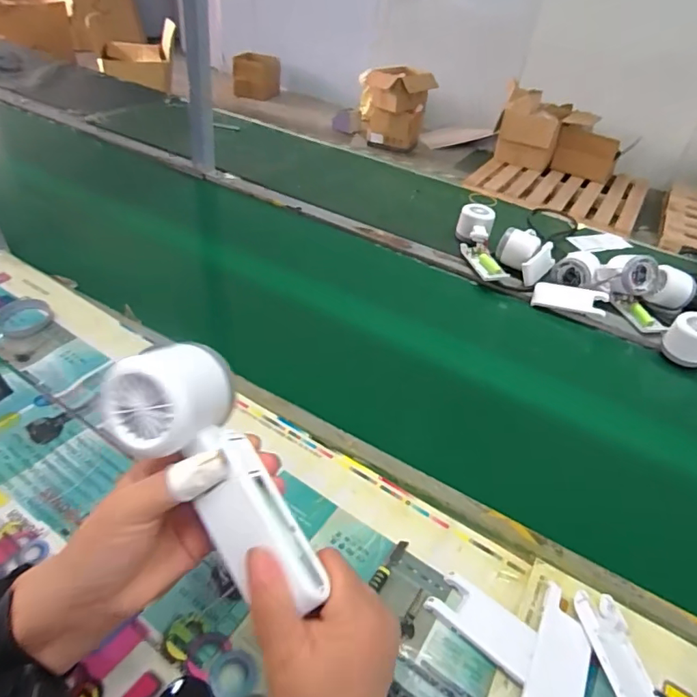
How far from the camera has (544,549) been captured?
17.71 inches

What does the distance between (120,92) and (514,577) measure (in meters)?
1.475

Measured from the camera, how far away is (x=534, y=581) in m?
0.420

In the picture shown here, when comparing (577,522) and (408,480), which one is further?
(577,522)

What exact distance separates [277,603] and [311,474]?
0.232 metres

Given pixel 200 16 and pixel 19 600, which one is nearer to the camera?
pixel 19 600

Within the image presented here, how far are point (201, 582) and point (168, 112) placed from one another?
1.214 metres

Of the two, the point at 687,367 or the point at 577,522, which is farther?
the point at 687,367

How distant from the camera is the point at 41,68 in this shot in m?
1.425

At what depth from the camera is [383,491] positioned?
0.475m

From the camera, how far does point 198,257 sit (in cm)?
84.1

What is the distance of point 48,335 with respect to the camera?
0.596 m

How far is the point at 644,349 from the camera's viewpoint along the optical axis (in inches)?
28.91

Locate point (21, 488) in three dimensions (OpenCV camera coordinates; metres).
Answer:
(-0.283, 0.121, 0.443)

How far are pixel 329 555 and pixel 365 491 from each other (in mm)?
193

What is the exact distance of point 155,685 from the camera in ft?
1.116

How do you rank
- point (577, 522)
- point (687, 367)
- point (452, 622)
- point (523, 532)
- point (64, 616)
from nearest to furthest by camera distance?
point (64, 616) → point (452, 622) → point (523, 532) → point (577, 522) → point (687, 367)

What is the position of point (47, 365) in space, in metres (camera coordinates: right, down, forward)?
(-0.331, 0.019, 0.563)

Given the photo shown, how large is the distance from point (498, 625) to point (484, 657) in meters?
0.024

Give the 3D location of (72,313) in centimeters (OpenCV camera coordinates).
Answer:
(-33.7, -4.2, 62.5)

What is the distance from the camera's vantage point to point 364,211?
1001mm

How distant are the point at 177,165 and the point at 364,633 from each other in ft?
3.282

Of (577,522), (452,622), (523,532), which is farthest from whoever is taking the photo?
(577,522)
